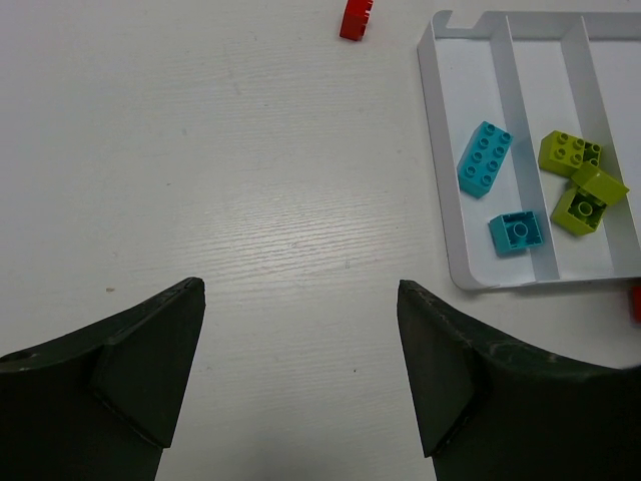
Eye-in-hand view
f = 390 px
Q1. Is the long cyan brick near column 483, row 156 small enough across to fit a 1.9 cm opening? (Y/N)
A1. N

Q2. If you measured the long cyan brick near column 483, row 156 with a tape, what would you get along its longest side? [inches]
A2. About 2.6 in, I think.

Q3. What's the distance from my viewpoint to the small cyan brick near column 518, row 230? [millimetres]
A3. I'd estimate 349 mm.

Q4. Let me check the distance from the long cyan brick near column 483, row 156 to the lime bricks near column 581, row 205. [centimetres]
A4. Approximately 10.2 cm.

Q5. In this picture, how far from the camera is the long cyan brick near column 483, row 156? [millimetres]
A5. Close to 350 mm.

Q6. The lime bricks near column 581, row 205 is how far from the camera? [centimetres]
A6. Roughly 35.4 cm.

